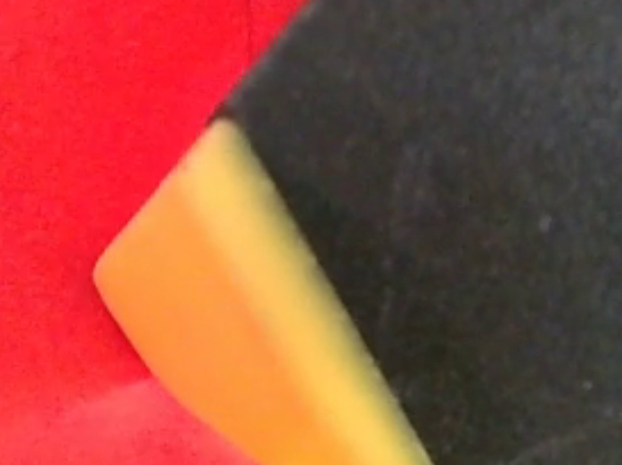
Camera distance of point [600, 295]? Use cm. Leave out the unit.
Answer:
4.0
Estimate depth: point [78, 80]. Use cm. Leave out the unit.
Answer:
7.9
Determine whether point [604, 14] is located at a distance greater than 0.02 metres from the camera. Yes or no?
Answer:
Yes.
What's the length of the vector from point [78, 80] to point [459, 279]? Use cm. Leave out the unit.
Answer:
4.9
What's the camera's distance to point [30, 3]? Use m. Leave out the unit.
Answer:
0.076
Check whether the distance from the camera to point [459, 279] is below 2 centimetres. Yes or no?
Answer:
No.
